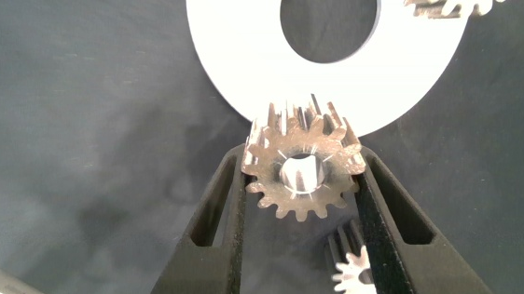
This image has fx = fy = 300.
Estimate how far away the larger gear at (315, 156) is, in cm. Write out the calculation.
Actual size ≈ 3.8 cm
Endpoints: (242, 170), (360, 149)
Size in the image = √((360 − 242)² + (170 − 149)²) = 120 px
Depth = focal length × actual size ÷ size in the image = 300 × 3.8 ÷ 120 = 9.5 cm
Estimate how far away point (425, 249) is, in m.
0.07
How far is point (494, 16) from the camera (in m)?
0.15
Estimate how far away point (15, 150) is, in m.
0.18
